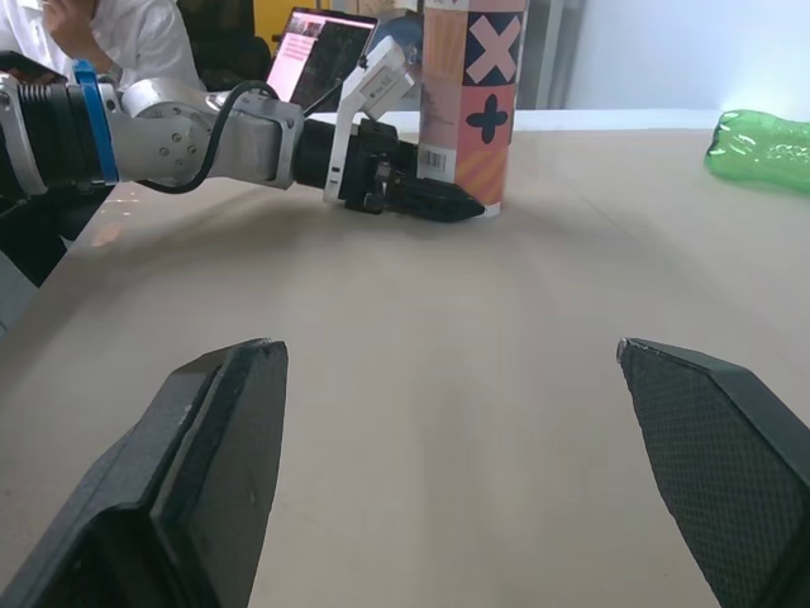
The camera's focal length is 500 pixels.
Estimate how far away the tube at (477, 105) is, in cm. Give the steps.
Actual size ~ 6.6 cm
Endpoints: (420, 101), (514, 108)
Size in pixels = sqrt((514 - 420)**2 + (108 - 101)**2) = 94 px
Depth = focal length * actual size / size in pixels = 500 * 6.6 / 94 = 35.1 cm
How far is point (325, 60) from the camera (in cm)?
86.8
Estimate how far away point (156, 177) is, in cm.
33.2
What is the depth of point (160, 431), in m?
0.06
